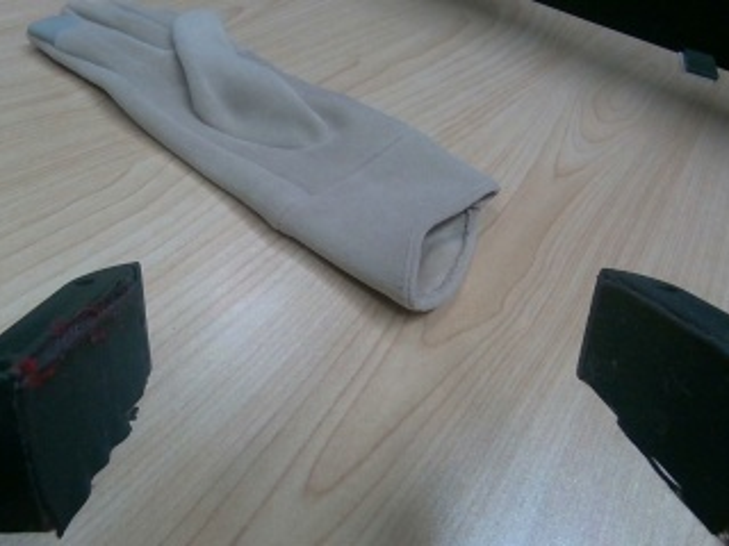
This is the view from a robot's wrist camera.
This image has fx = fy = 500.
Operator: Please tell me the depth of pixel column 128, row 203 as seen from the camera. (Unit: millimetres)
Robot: From where the picture was taken, pixel column 128, row 203 is about 173 millimetres away.
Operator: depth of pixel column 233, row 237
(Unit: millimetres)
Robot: In this image, the depth of pixel column 233, row 237 is roughly 172 millimetres.
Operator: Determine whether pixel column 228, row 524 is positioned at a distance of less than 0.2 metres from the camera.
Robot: Yes.
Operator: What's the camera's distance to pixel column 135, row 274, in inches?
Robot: The estimated depth of pixel column 135, row 274 from the camera is 3.4 inches.
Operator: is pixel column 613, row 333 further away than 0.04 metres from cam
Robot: Yes.
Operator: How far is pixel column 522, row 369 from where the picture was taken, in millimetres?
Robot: From where the picture was taken, pixel column 522, row 369 is about 158 millimetres away.
